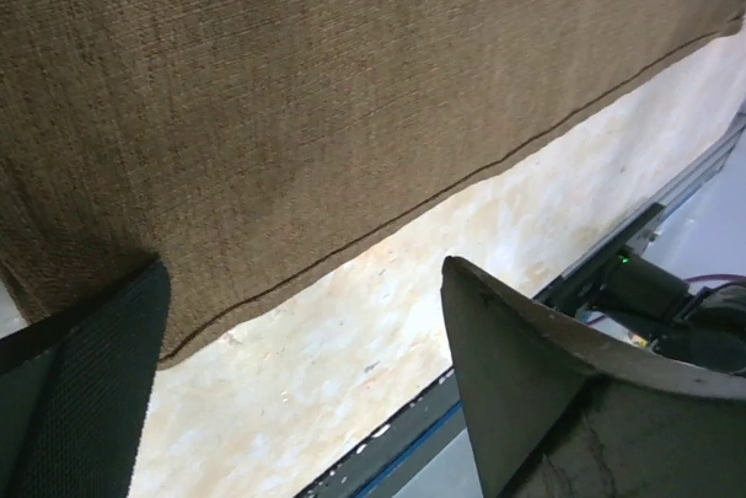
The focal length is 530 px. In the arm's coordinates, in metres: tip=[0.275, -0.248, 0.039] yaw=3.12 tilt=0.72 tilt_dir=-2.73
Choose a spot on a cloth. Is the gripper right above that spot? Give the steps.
Cloth: pixel (202, 86)
Going straight down, the gripper lands at: (255, 231)
Error right in the image ~ -0.013 m
Error up in the image ~ 0.051 m
Image right, in the arm's axes = (cos(yaw), sin(yaw)) = (cos(3.12), sin(3.12)) = (-1.000, 0.022)
Image up, in the arm's axes = (-sin(yaw), cos(yaw)) = (-0.022, -1.000)
Move = error right * image right + error up * image up = -0.013 * (-1.000, 0.022) + 0.051 * (-0.022, -1.000) = (0.012, -0.051) m
Goal = tip + move = (0.275, -0.248) + (0.012, -0.051) = (0.287, -0.299) m
Length of the move = sqrt(0.012**2 + (-0.051)**2) = 0.052 m
Lined up (within 0.02 m)? 0.052 >= 0.02, so no
